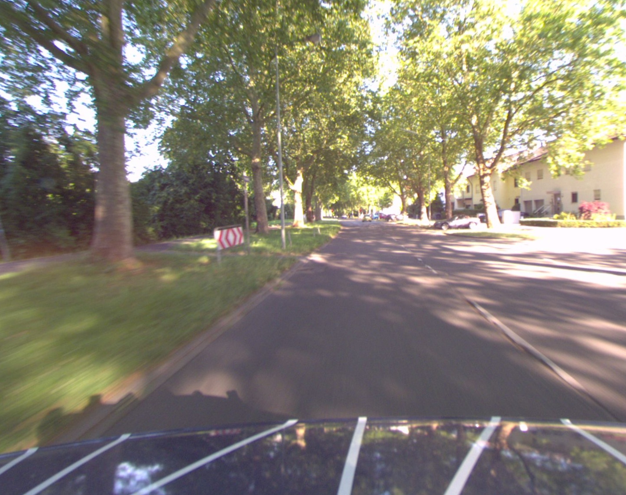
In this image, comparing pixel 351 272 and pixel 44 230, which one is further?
pixel 44 230

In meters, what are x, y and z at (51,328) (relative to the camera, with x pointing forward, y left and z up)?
(5.97, 3.46, -1.08)

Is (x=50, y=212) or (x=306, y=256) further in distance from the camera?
(x=50, y=212)

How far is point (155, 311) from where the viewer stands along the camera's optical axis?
22.0ft

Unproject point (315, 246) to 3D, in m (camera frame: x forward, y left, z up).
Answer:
(18.70, -0.30, 0.06)

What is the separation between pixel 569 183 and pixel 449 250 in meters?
26.2

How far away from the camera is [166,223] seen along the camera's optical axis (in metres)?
24.2

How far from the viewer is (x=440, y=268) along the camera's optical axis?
11527 mm

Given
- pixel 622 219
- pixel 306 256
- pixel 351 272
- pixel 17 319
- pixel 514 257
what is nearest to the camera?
pixel 17 319

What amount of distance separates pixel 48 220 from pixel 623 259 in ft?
68.8

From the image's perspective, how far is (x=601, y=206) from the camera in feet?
85.6

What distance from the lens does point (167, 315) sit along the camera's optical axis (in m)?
6.54

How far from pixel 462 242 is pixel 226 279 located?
14282 mm

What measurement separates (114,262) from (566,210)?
124 feet

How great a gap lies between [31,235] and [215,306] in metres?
12.9

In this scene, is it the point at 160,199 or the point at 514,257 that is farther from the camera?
the point at 160,199

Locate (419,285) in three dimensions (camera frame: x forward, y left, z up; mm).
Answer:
(8933, -2520, -876)

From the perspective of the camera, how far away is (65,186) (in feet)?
61.3

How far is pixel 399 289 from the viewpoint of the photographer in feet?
28.4

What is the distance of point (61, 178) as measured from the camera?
19240mm

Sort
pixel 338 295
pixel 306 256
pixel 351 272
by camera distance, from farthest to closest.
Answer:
pixel 306 256, pixel 351 272, pixel 338 295

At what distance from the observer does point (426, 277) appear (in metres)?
9.99

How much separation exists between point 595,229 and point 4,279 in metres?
31.0
